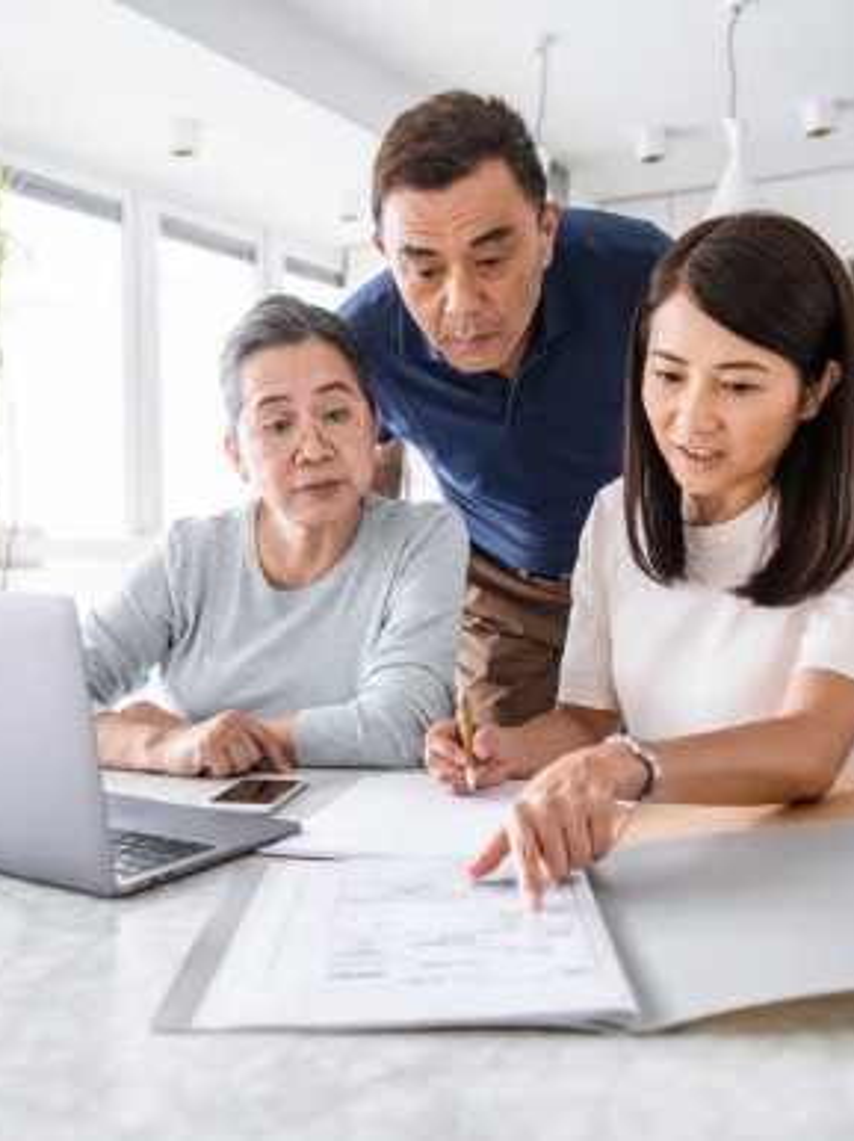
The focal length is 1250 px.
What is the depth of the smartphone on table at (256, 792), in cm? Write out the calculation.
Edge pixels: (213, 795), (297, 794)
Actual size: about 7.6 cm
Size in pixels = sqrt((297 - 213)^2 + (795 - 794)^2) = 84 px
Distance = focal length * actual size / size in pixels = 1250 * 7.6 / 84 = 113.1 cm
